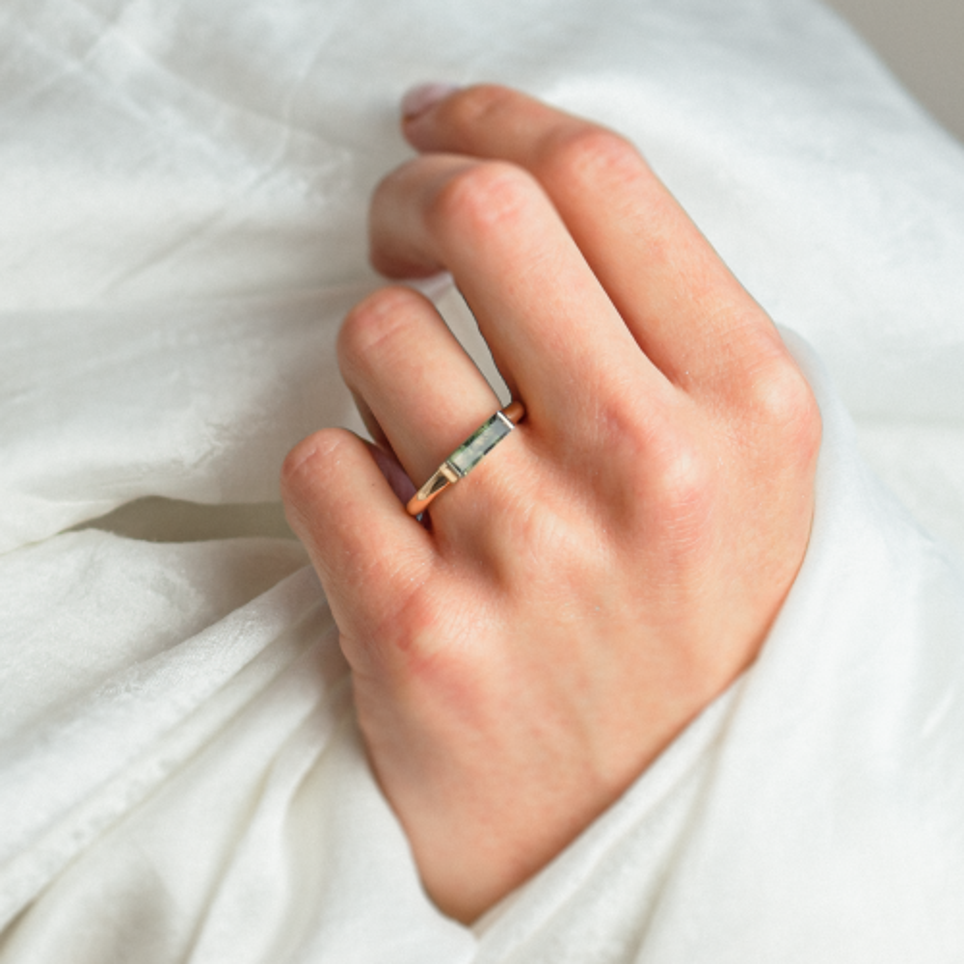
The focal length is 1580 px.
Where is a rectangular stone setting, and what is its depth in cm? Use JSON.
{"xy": [481, 444], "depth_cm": 19.1}
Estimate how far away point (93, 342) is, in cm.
23.4
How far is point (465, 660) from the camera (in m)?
0.188
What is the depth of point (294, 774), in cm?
20.2
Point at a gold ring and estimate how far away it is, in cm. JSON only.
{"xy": [467, 455], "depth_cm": 19.0}
